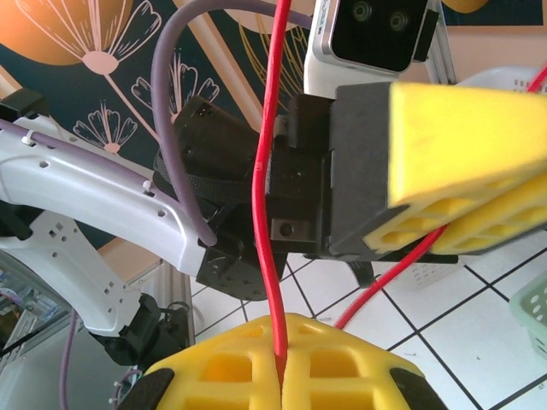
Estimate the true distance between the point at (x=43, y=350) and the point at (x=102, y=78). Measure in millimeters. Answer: 643 mm.
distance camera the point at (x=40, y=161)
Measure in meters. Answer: 0.248 m.
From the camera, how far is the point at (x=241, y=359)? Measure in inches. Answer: 2.8 in.
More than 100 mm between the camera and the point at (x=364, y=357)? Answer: Nope.
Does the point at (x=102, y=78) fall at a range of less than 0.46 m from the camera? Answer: Nope.
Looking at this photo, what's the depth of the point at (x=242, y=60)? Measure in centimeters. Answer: 66.5 cm.
